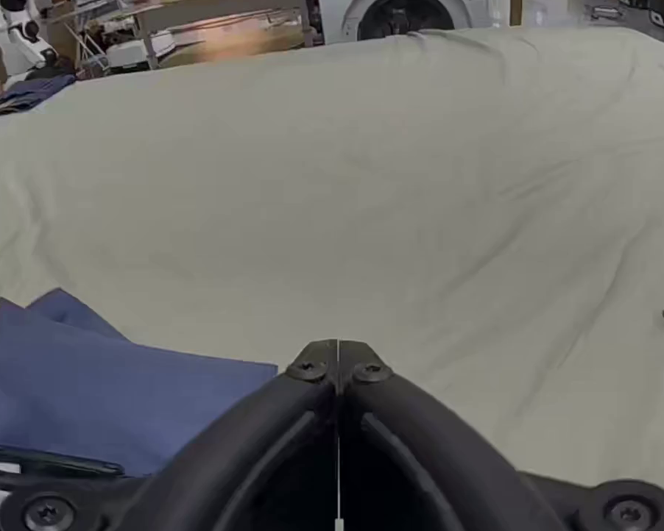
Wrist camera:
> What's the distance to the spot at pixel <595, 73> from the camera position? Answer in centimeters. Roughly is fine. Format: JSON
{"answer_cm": 58}
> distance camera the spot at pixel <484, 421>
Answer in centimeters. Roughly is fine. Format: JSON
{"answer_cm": 23}
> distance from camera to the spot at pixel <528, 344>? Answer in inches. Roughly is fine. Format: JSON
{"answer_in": 10}
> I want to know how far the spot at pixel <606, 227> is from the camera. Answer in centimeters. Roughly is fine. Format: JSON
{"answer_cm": 32}
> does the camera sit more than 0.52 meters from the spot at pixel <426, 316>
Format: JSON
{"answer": false}
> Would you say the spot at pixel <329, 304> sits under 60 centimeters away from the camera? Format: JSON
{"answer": true}
